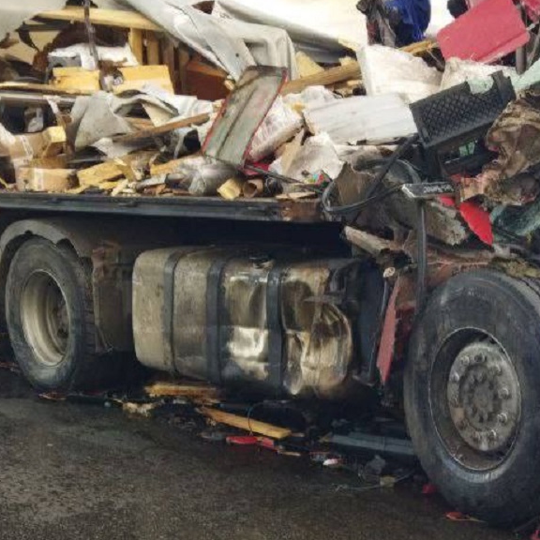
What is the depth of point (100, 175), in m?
6.684
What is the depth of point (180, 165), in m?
6.266
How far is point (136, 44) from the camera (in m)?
10.164
